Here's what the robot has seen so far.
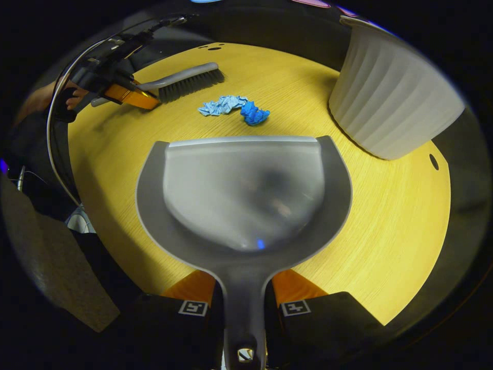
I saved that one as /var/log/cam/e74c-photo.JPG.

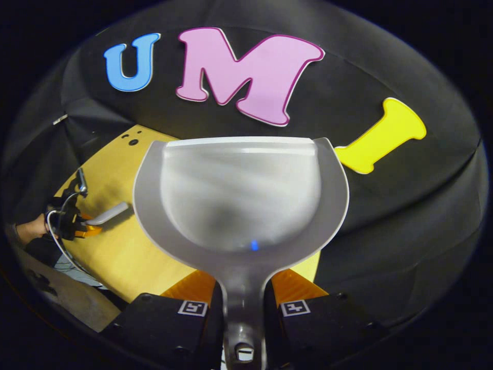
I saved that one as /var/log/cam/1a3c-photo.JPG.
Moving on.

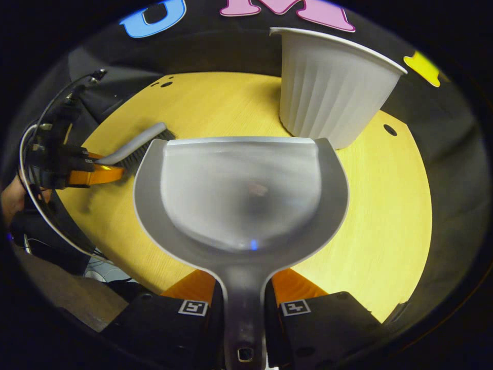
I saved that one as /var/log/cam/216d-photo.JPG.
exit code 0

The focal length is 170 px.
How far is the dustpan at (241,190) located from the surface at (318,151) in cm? 10.0
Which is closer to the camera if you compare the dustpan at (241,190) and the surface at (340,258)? dustpan at (241,190)
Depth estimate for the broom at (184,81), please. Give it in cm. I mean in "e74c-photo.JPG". 25.8
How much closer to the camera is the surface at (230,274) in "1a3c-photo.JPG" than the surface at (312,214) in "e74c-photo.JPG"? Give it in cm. 5.5
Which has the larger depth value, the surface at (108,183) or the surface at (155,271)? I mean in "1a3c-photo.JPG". surface at (108,183)
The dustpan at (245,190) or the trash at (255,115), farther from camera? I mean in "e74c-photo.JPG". trash
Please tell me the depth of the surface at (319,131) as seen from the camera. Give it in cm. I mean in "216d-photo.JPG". 24.0
